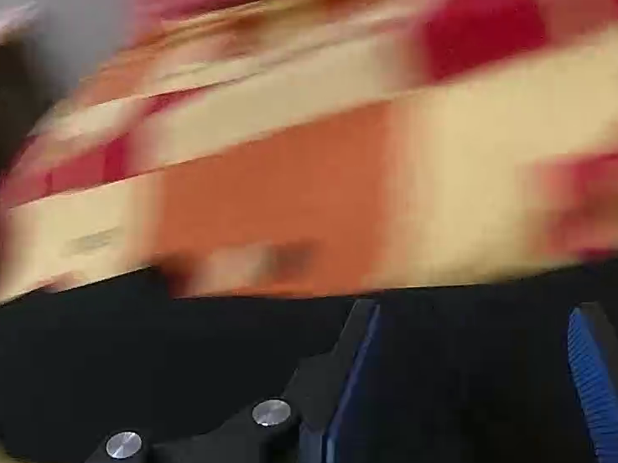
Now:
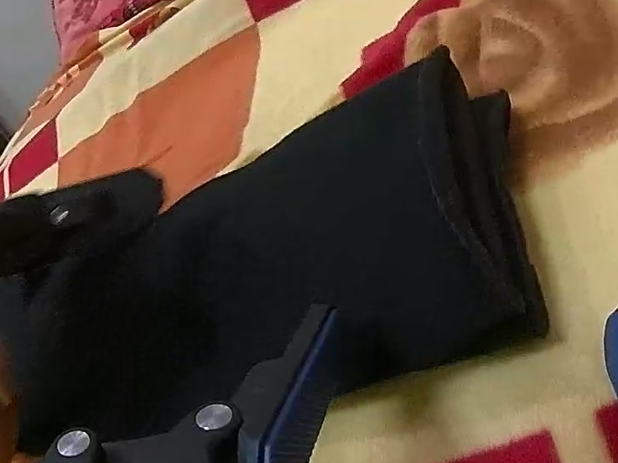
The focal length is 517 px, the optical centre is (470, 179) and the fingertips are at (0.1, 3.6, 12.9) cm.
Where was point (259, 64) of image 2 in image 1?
[404, 145]
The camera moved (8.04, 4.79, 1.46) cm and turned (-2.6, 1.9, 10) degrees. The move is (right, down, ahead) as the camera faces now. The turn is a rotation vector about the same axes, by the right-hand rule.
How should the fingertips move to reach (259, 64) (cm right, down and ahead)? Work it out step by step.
In image 1: (404, 145)
Lens distortion: too large to triangulate
Estimated depth: about 31.7 cm
Right of the camera: about -14.0 cm
Down from the camera: about -7.6 cm
Offset = (right, down, depth) - fingertips = (-14.0, -7.6, 31.7) - (0.1, 3.6, 12.9) = (-14.1, -11.2, 18.8) cm
Would closing now pinch that exact spot? no
